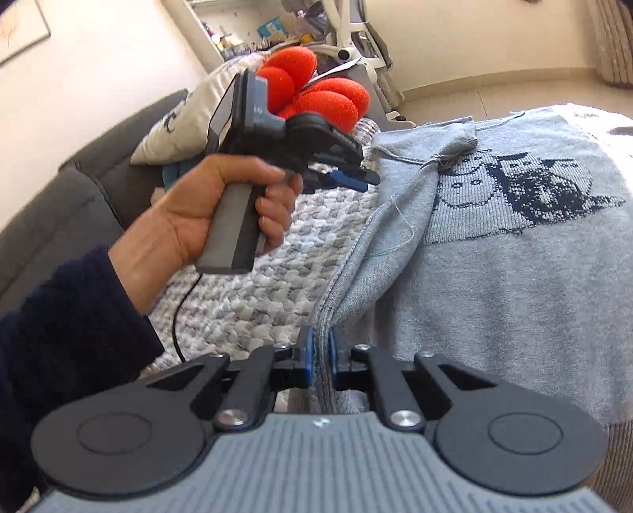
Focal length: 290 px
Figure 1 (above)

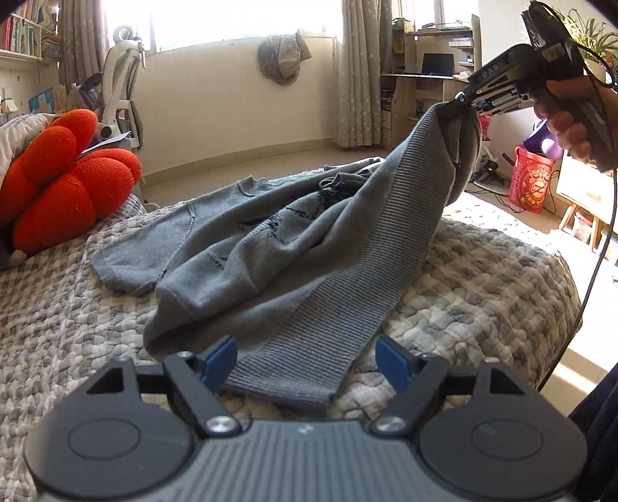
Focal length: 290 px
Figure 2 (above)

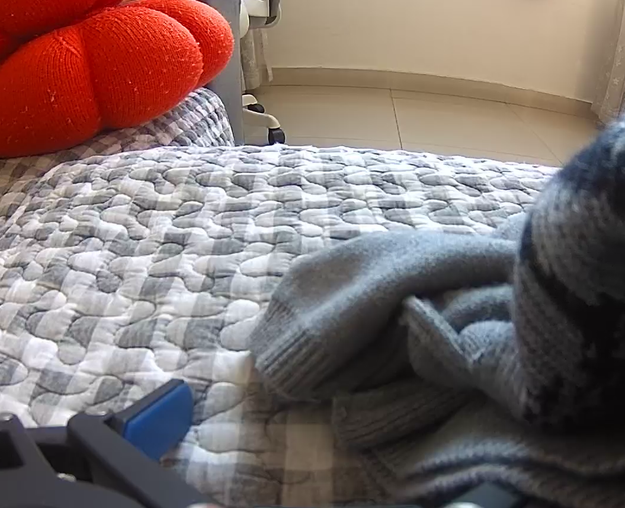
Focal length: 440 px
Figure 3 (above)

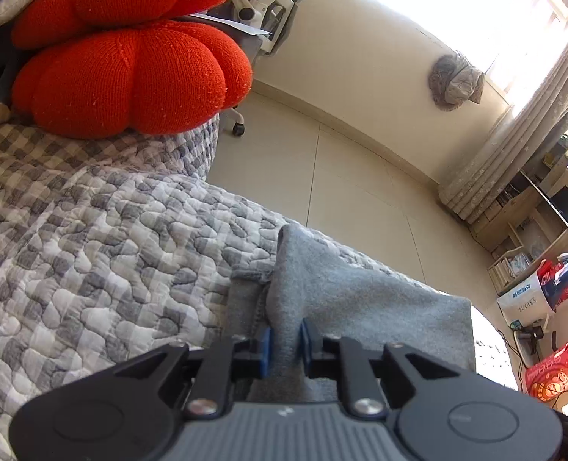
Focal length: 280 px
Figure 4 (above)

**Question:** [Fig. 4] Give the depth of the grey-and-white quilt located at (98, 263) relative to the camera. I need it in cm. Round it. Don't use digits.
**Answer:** sixteen centimetres

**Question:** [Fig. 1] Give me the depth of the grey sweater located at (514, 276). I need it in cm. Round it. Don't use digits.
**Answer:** eighteen centimetres

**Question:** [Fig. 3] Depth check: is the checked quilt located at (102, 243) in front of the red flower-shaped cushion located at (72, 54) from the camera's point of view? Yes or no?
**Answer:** yes

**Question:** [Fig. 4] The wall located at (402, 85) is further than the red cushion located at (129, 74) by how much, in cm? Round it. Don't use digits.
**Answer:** one hundred forty-nine centimetres

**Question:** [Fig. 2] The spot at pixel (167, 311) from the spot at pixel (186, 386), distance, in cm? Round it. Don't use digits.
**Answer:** fourteen centimetres

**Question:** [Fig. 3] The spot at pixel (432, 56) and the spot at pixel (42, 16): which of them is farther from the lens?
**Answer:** the spot at pixel (432, 56)

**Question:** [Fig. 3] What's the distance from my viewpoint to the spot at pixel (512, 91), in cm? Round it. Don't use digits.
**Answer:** one hundred ninety-five centimetres

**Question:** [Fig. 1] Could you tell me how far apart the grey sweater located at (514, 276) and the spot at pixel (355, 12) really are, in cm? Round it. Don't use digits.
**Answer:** one hundred fifty-eight centimetres

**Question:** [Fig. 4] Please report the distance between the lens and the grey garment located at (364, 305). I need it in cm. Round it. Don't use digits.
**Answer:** twenty centimetres

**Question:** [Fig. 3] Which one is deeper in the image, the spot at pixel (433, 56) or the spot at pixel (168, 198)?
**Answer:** the spot at pixel (433, 56)

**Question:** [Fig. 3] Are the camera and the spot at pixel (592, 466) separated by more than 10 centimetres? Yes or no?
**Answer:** no

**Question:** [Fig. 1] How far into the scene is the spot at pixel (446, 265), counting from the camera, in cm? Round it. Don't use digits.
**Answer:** twenty-two centimetres

